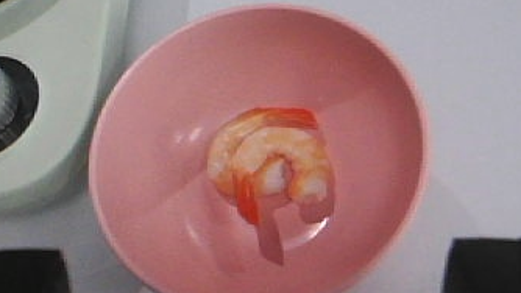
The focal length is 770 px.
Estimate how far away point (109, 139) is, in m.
0.315
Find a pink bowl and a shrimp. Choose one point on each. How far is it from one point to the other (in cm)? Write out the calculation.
Pink bowl: at (236, 61), depth: about 34.1 cm
Shrimp: at (267, 147), depth: about 33.7 cm
Difference across the image: about 4.0 cm
Depth difference = 34.1 - 33.7 = 0.4 cm
Total distance = sqrt(difference across the image^2 + depth difference^2) = sqrt(4.0^2 + 0.4^2) = 4.0 cm
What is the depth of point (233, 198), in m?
0.338
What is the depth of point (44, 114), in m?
0.323
